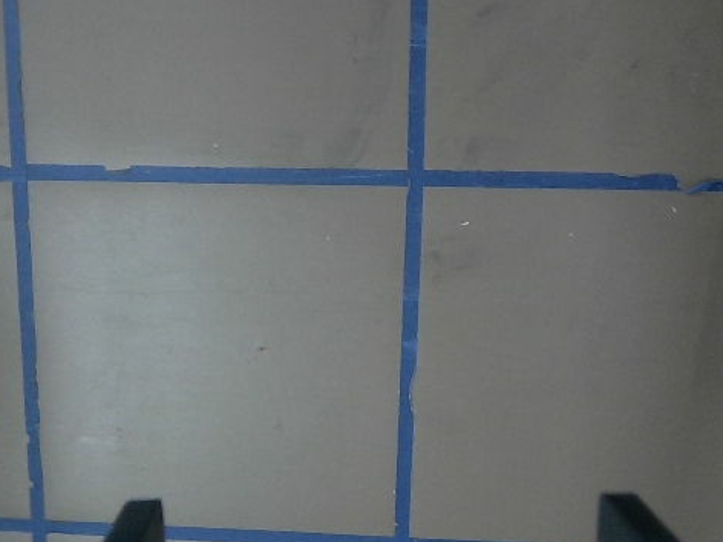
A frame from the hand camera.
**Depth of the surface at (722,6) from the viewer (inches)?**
Approximately 15.9 in.

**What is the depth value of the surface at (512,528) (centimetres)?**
Approximately 47.0 cm.

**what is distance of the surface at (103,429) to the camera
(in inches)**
Approximately 18.2 in.

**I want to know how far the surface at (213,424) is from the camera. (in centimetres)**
Approximately 46.0 cm.

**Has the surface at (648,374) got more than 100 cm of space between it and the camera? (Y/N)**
N.

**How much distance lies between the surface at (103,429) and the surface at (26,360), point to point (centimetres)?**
Approximately 6.7 cm.

